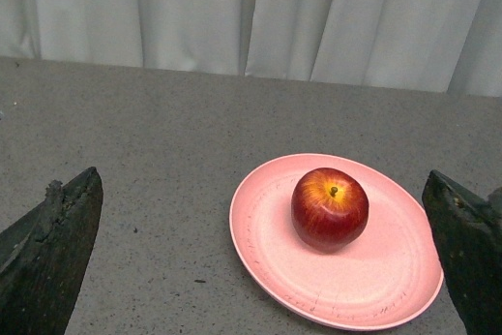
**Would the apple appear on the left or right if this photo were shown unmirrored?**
right

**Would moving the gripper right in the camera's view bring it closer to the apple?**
yes

